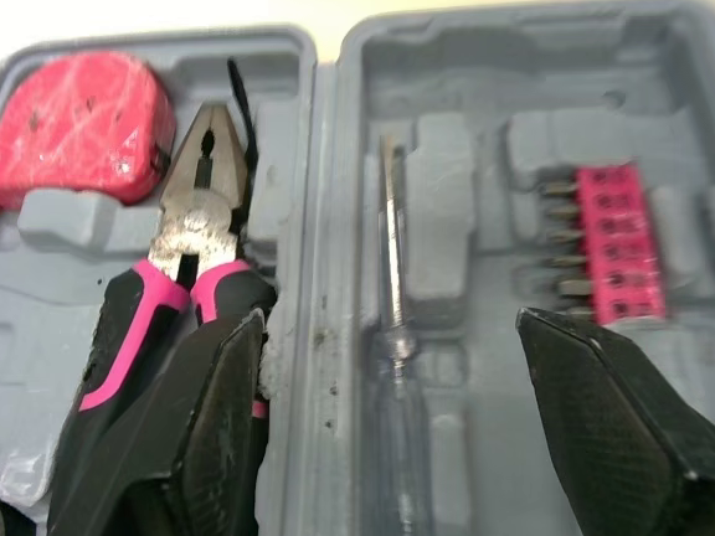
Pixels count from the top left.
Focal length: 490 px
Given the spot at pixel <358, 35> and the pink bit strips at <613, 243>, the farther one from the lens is the spot at pixel <358, 35>.
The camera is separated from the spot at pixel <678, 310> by 13.3 cm.
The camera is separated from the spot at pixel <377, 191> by 14.8 cm.
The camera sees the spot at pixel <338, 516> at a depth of 11.2 cm.
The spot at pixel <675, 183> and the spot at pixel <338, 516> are 13.4 cm apart.
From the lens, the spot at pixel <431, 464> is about 12.2 cm away.
